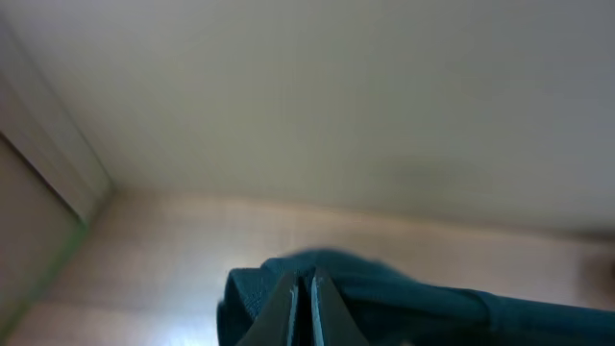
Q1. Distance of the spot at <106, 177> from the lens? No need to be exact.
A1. about 73cm

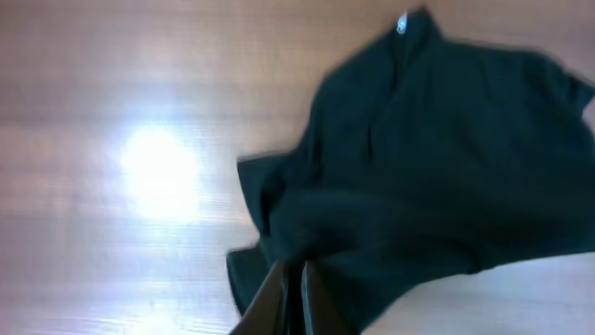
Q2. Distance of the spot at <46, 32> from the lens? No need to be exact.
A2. about 39cm

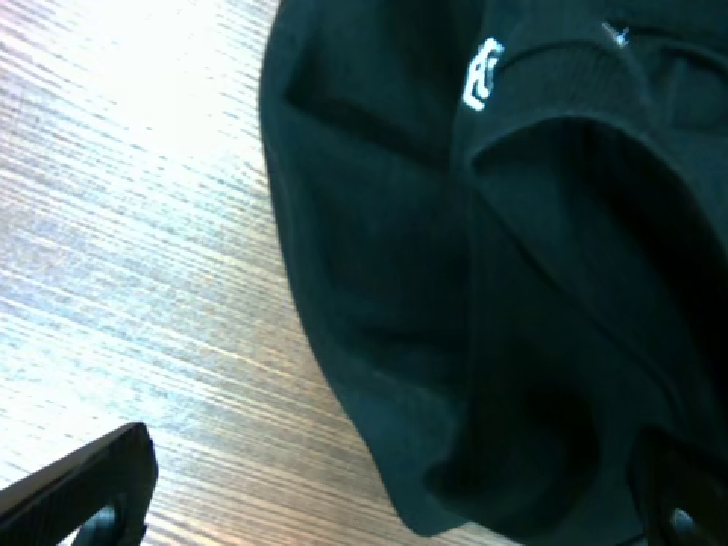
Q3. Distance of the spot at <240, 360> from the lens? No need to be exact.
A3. about 17cm

